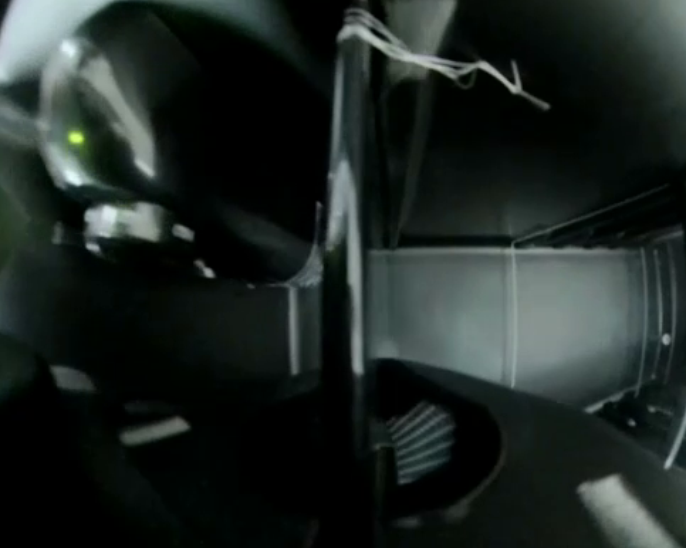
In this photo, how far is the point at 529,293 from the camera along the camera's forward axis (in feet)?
0.72

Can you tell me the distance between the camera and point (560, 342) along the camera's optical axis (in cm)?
20.0

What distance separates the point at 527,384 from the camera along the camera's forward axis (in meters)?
0.21

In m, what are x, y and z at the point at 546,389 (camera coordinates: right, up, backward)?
(0.275, -0.171, -0.201)

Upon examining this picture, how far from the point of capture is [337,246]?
0.06 m

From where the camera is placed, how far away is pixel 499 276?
233 mm

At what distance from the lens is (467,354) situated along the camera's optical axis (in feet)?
0.78

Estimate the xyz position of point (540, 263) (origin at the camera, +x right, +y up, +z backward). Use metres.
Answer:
(0.264, 0.011, -0.216)

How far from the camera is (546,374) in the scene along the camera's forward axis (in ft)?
0.67

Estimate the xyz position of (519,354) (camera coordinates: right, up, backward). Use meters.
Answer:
(0.228, -0.112, -0.218)

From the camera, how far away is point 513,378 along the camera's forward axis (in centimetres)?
21.8

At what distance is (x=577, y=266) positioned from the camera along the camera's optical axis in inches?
7.74
